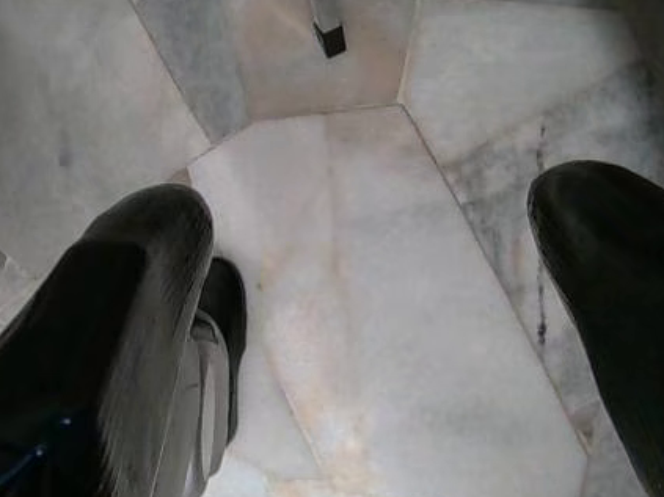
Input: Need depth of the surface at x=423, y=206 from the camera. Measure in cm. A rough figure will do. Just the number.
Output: 65
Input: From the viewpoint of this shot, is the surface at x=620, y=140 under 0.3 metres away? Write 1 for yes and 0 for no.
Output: 0
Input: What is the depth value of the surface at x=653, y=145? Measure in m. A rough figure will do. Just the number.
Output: 0.67
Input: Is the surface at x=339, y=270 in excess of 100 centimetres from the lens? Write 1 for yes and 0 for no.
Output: 0
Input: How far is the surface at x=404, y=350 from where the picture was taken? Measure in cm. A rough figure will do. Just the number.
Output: 65
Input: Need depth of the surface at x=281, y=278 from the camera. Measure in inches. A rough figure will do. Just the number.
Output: 25
